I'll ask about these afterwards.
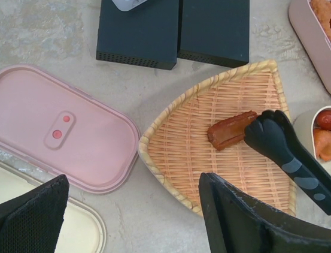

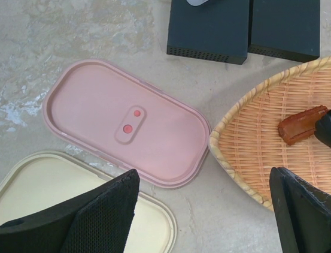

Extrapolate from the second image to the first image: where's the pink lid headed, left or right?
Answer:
left
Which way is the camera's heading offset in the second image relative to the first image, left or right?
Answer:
left
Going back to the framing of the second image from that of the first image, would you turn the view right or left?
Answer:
left
